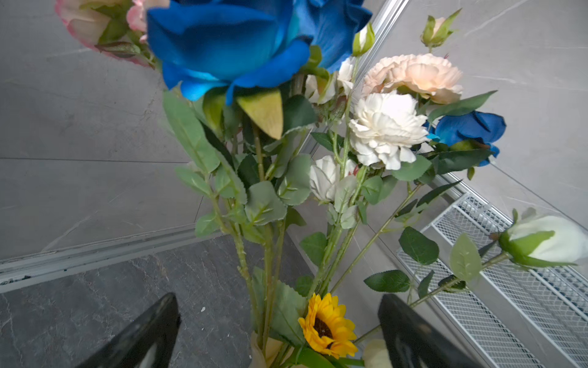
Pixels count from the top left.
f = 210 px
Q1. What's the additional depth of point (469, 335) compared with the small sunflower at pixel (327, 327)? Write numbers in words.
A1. Three inches.

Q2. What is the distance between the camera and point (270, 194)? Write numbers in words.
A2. Five inches.

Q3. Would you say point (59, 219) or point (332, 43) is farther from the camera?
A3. Point (59, 219).

